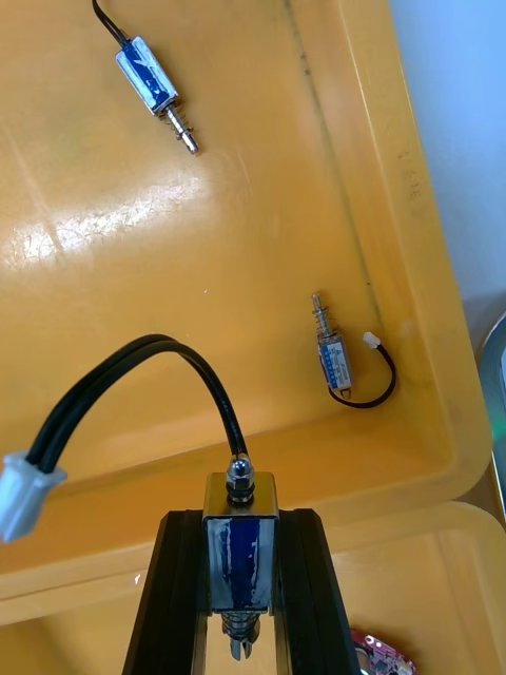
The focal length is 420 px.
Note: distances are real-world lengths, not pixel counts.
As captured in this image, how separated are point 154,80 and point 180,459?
0.20 m

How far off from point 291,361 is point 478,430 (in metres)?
0.10

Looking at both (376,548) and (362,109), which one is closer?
(362,109)

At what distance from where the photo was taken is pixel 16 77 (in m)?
0.20

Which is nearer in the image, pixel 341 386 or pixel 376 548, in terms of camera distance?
pixel 341 386

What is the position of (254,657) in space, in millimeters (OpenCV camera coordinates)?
(9, 244, 302)

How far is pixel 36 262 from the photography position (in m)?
0.23

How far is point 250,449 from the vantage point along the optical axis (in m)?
0.24

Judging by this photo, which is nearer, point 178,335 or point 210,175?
point 210,175

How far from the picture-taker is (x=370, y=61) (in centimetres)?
13.3

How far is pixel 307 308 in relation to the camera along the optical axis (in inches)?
8.83

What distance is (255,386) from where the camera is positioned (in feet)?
0.79

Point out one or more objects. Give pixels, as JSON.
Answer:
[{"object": "black lead", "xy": [133, 358]}]

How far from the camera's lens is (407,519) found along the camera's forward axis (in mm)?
182

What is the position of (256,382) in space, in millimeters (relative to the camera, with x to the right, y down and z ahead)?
(8, 32, 239)

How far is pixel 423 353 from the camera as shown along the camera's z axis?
164 millimetres

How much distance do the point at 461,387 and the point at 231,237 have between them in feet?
0.42

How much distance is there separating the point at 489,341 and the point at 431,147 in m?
0.10
